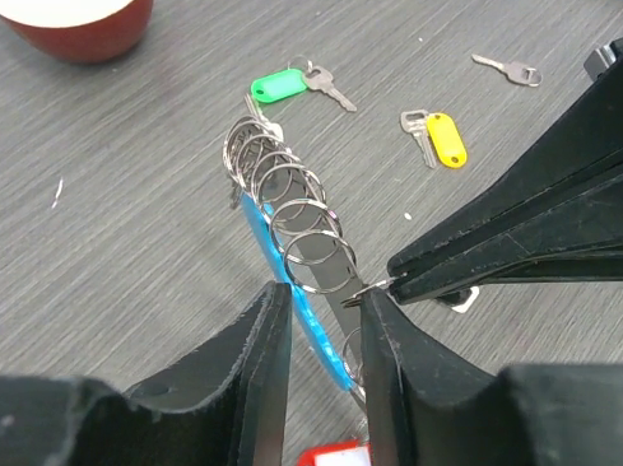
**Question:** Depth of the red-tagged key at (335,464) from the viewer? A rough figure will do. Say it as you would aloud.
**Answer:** Two hundred seventy-five millimetres

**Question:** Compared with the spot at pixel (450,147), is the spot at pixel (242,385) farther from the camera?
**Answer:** No

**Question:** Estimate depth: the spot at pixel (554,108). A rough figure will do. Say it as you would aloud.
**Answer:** Three hundred ninety-four millimetres

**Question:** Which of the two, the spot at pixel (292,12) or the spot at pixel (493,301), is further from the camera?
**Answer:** The spot at pixel (292,12)

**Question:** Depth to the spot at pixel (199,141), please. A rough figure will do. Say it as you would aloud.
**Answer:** Three hundred sixty-eight millimetres

